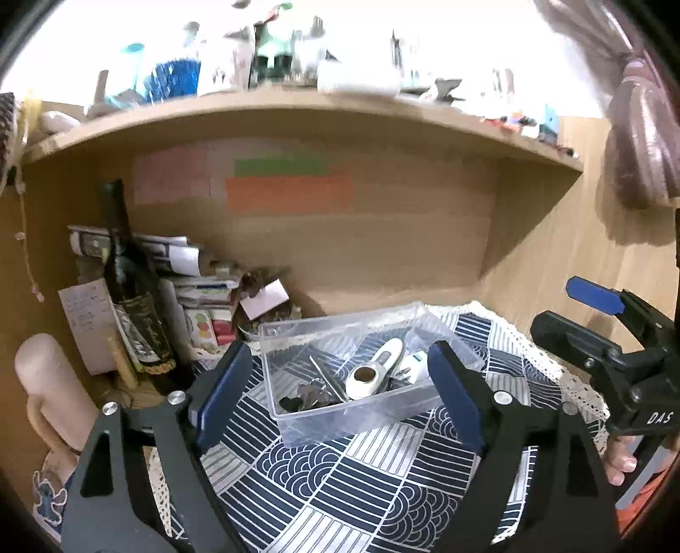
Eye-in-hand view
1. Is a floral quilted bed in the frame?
nope
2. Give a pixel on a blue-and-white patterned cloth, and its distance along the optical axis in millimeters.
(340, 480), 209 millimeters
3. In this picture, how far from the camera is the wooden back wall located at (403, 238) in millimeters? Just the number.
474
